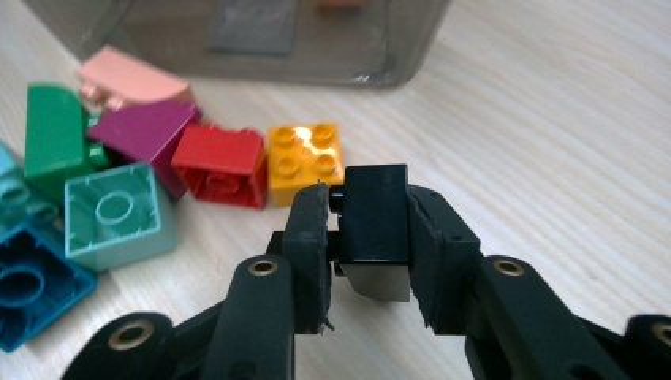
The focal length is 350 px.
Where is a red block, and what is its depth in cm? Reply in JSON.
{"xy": [220, 159], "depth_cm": 13.1}
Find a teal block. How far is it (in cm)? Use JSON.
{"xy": [119, 219], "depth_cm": 12.7}
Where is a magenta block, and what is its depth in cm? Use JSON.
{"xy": [141, 130], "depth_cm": 13.6}
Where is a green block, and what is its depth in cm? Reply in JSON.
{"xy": [64, 155], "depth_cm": 12.8}
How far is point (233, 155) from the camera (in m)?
0.132
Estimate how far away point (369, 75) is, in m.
0.199
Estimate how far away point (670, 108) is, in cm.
20.5
